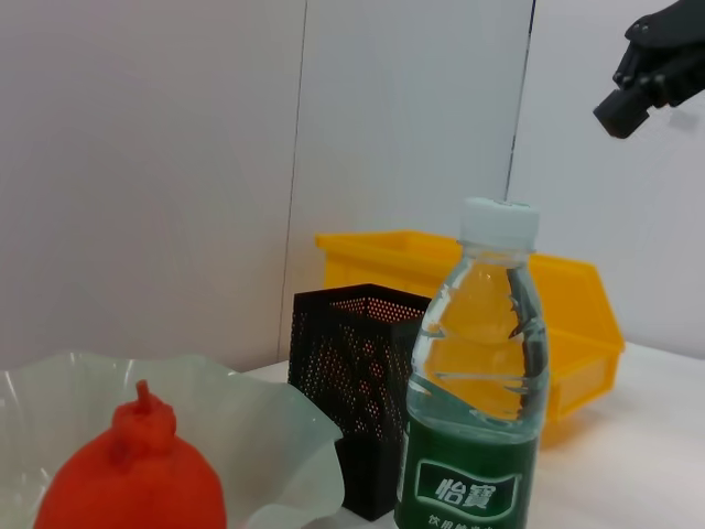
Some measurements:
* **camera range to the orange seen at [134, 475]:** 278 millimeters
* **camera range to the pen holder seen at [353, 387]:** 360 millimeters
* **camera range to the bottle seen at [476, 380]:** 241 millimeters
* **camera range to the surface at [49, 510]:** 279 millimeters
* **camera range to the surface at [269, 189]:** 563 millimeters
